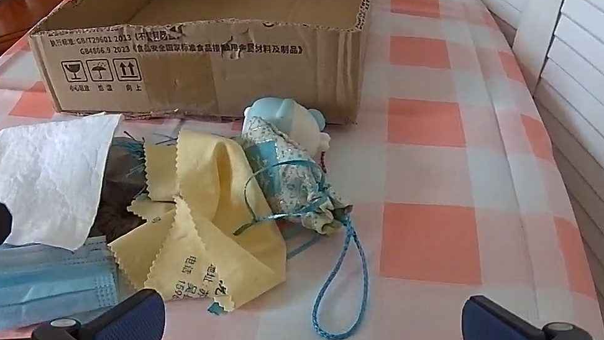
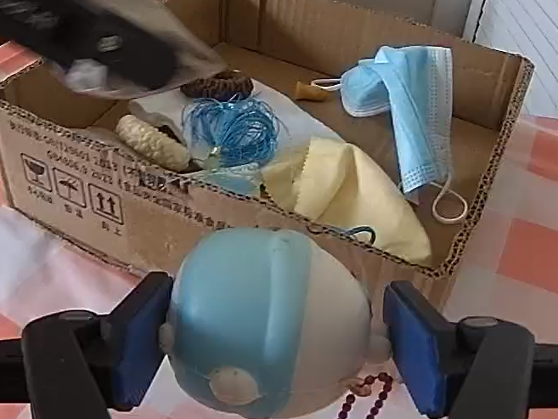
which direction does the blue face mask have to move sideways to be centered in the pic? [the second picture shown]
Left.
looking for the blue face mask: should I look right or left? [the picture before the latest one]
Left.
